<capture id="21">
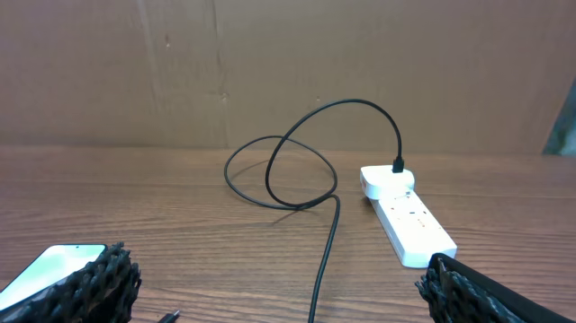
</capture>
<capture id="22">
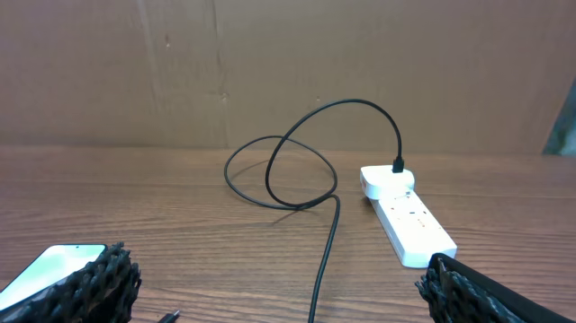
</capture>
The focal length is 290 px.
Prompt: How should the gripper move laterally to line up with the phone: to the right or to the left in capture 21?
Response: Left.

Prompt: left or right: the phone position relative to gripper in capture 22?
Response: Left.

